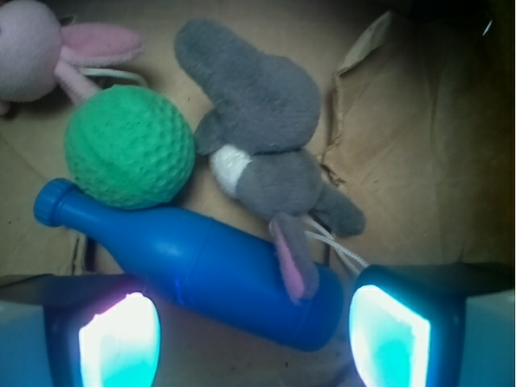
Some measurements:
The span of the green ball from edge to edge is 41 mm.
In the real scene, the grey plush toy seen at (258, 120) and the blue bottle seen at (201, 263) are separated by 48 mm, point to point.
